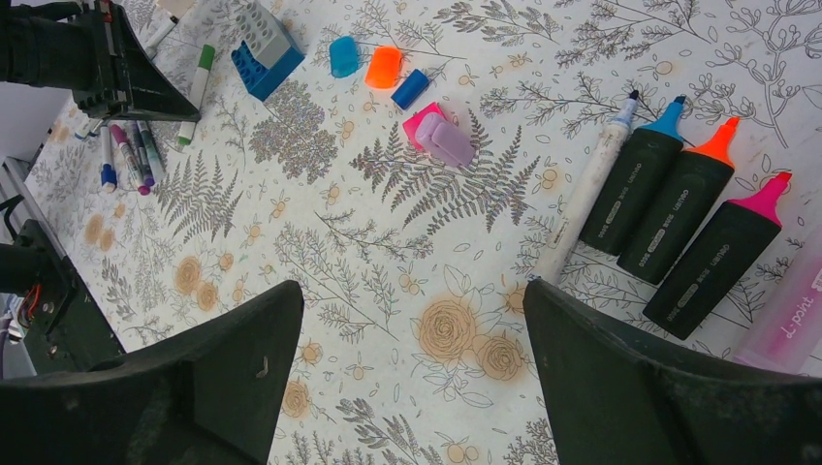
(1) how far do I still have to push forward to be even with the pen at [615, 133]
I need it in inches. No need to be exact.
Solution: 5 in
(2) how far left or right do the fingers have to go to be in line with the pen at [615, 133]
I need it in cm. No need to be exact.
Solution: 12 cm right
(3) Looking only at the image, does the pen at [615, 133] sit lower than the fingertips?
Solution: no
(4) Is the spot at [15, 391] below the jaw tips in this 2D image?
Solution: yes
